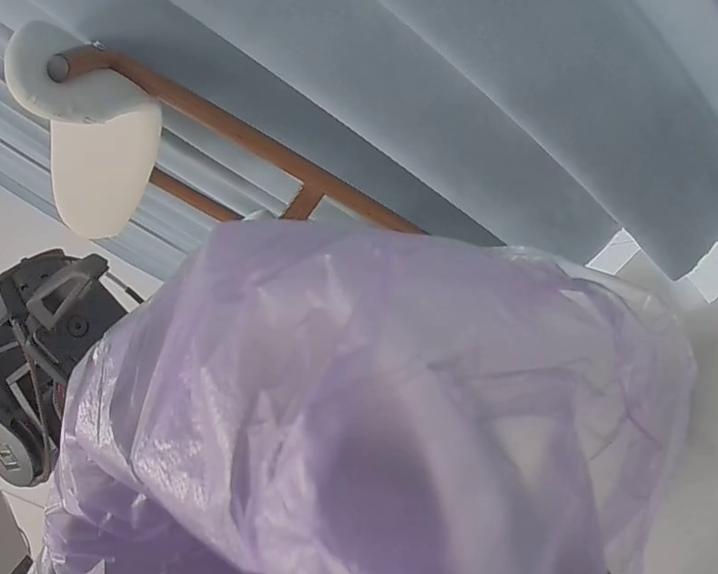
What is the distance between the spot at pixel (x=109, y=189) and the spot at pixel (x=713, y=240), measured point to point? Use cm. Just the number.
88.2

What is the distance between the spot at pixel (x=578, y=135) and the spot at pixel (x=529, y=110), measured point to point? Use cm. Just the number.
5.1

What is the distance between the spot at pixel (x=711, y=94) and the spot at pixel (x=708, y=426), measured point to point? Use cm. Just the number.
32.0

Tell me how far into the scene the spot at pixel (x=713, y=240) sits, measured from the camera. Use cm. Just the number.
40.8

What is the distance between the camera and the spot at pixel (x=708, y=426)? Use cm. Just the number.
35.4

